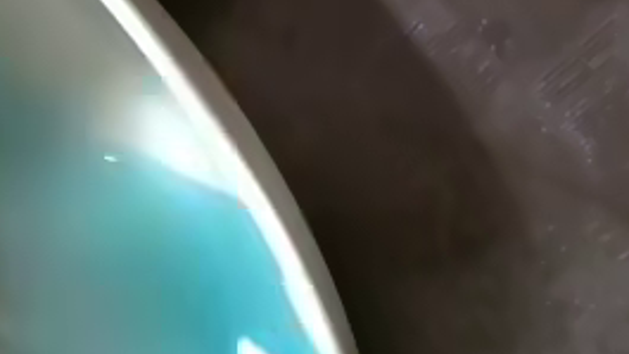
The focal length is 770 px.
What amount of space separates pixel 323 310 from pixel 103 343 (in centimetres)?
3.1

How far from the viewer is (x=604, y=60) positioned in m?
0.070

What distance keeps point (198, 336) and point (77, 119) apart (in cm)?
2.8

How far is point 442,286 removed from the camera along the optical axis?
3.28 inches

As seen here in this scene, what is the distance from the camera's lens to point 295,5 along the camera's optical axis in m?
0.079

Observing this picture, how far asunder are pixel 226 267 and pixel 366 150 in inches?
0.83

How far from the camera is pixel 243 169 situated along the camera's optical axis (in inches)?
3.25

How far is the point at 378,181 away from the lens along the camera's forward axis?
8.2 cm

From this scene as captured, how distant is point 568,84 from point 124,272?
0.055 meters

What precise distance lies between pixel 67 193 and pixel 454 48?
0.157ft

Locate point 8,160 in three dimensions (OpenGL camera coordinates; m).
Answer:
(-0.035, 0.002, -0.094)

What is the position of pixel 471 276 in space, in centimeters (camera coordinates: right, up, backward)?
(1.7, -1.1, -8.2)

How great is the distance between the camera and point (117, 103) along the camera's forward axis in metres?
0.086

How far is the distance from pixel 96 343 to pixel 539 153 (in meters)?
0.060

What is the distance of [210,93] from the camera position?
83mm

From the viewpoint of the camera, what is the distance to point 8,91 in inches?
3.57

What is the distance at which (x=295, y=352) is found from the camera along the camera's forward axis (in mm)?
88

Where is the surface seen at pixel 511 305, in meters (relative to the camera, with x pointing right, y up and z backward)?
(0.021, -0.014, -0.081)
